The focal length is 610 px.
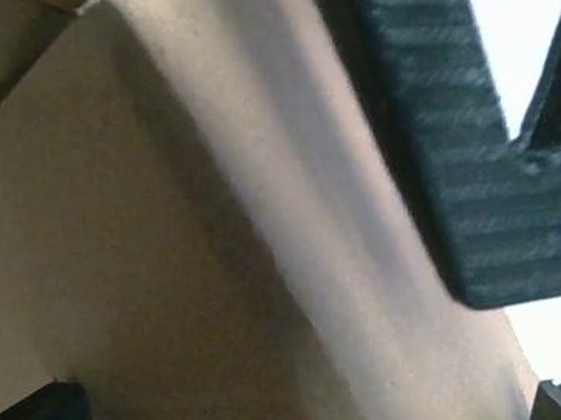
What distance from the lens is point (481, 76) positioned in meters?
0.054

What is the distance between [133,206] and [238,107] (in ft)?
0.056

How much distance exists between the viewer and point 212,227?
6.7 cm

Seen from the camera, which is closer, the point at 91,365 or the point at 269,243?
the point at 269,243

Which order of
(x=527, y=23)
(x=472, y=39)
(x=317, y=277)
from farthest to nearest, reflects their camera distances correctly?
(x=527, y=23)
(x=317, y=277)
(x=472, y=39)

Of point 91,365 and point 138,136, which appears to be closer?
point 138,136

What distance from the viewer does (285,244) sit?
0.230 feet

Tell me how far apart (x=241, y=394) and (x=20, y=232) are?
0.038 m

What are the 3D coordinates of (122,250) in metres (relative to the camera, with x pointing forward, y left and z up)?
(0.076, 0.020, -0.005)

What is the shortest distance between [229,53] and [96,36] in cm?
1.6

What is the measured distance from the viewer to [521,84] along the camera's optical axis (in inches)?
19.92

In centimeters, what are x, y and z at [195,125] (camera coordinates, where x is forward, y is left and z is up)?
(6.5, 0.9, 0.9)

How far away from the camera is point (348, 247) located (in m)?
0.080

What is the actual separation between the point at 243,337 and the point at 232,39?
36 mm

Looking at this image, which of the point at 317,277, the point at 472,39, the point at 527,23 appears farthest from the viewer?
the point at 527,23

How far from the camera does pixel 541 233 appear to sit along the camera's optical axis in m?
0.061

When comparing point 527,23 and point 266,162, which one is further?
point 527,23

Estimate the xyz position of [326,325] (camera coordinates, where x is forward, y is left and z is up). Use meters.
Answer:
(0.072, -0.006, -0.014)

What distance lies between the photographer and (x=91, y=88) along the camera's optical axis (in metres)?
0.067

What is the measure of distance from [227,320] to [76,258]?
2.4 cm

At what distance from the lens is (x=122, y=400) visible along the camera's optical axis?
9.0 centimetres

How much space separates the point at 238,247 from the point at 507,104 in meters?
0.498

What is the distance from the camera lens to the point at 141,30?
0.063 m
